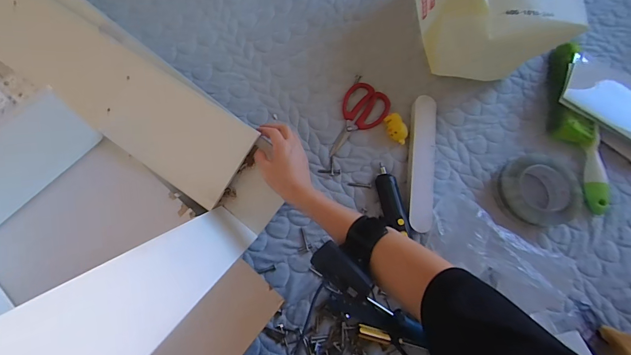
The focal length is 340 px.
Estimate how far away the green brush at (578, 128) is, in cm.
62.0
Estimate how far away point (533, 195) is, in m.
0.562
